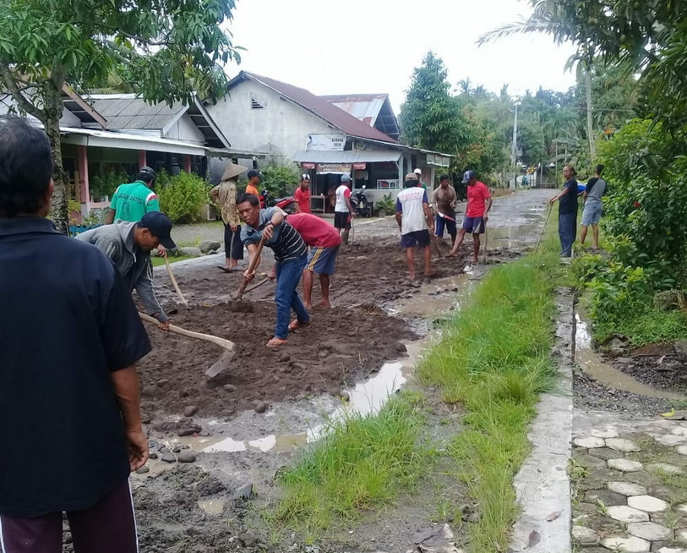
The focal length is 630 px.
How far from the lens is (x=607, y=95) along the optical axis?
111ft

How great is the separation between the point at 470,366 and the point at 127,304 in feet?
12.0

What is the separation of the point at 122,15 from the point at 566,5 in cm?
525

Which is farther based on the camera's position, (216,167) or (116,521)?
(216,167)

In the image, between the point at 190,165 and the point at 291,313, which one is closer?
the point at 291,313

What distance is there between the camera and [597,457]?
3.95 metres

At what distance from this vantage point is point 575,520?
10.6 feet

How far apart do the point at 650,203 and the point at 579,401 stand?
3018 millimetres

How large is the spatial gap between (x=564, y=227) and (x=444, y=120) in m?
22.3

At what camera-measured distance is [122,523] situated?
2.00m

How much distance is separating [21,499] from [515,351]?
423 cm

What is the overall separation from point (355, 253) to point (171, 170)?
409 inches

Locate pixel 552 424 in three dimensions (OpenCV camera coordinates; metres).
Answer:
(1.40, 0.99, 4.27)

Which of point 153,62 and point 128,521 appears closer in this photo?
point 128,521

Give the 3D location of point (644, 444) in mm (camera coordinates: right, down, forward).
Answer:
(1956, 1090, 4125)

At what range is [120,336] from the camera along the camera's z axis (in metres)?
1.92

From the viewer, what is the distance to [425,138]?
33.2 meters

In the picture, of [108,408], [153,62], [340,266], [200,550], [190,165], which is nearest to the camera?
[108,408]

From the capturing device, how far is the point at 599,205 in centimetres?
1191

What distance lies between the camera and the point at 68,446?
6.06ft

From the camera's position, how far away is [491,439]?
12.7 ft

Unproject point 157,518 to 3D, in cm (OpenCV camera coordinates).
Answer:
(-95, 124, 325)

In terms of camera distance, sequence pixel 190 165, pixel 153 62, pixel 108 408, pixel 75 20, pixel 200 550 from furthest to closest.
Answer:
pixel 190 165 > pixel 153 62 > pixel 75 20 > pixel 200 550 > pixel 108 408
